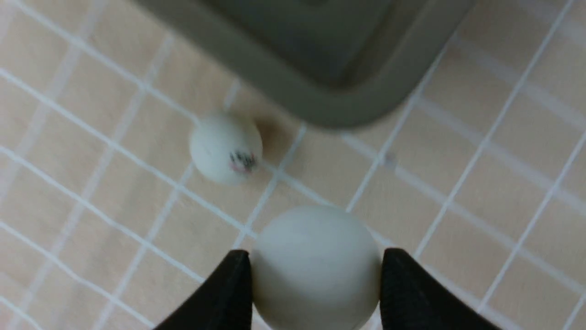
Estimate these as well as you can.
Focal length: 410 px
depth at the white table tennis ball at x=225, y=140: 21.1cm
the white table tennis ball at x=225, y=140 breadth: 3.8cm
